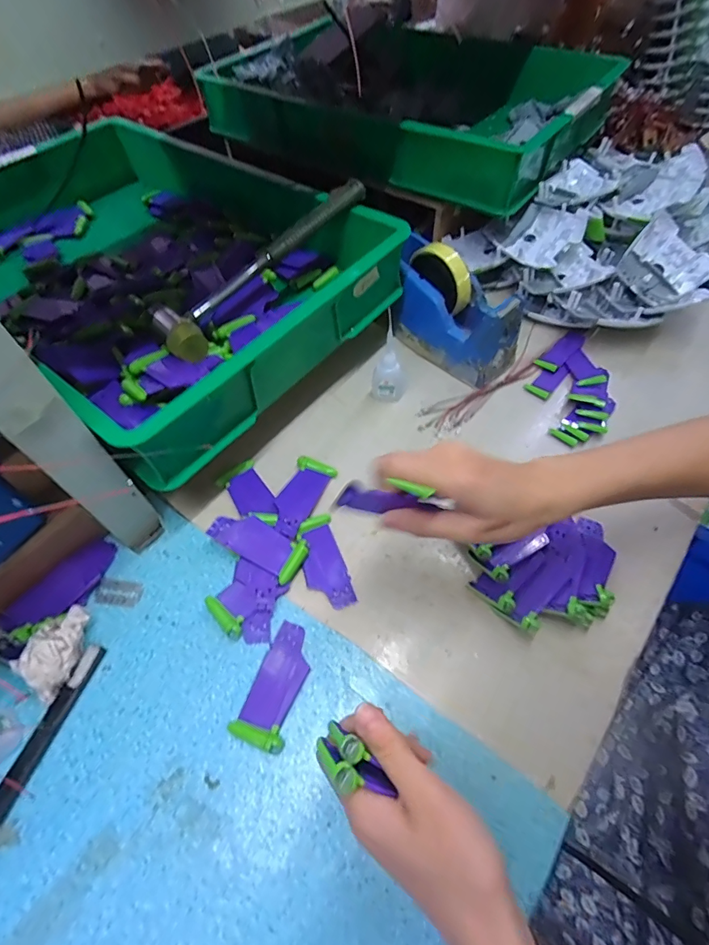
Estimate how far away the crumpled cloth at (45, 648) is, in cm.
35.2
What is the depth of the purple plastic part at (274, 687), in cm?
34.7
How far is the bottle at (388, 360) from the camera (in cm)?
48.3
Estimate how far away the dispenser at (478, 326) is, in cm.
52.2
